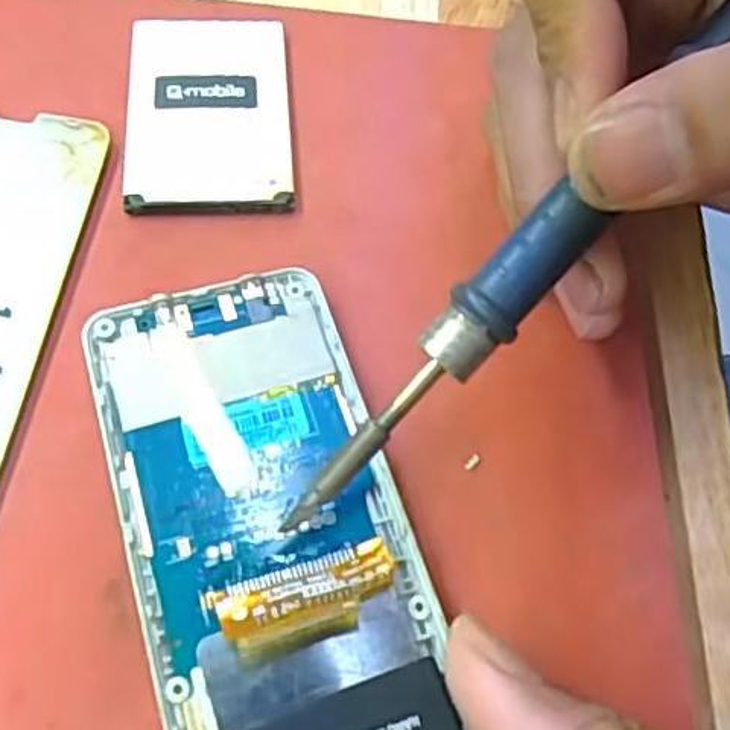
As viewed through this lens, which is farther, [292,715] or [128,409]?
[128,409]

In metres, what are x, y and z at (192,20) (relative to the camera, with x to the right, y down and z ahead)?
(-0.046, -0.091, 0.223)

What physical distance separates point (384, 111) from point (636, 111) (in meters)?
0.10

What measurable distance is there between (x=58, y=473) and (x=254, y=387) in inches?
1.63

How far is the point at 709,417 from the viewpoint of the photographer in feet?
0.66

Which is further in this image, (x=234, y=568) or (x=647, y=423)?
(x=647, y=423)

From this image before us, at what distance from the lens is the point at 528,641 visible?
0.17 meters

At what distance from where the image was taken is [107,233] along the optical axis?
7.75 inches

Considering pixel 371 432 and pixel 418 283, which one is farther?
pixel 418 283

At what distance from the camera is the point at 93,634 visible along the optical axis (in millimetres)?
161

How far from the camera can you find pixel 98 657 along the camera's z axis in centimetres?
15.9

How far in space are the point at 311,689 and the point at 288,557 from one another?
0.02 meters

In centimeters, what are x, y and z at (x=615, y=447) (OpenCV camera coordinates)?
(5.2, 1.7, 18.9)

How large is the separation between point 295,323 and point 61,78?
3.80 inches

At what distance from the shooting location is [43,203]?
200 millimetres

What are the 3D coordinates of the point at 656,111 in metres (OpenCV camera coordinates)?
(0.046, -0.040, 0.138)

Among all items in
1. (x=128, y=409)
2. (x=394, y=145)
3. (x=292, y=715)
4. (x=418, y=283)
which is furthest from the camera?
(x=394, y=145)

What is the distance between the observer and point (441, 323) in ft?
0.50

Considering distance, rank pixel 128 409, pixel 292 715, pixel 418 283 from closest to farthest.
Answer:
pixel 292 715, pixel 128 409, pixel 418 283

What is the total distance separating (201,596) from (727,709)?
100mm

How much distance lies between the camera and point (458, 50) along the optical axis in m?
0.23

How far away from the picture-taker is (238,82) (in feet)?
0.71

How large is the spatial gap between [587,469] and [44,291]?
12.2 centimetres
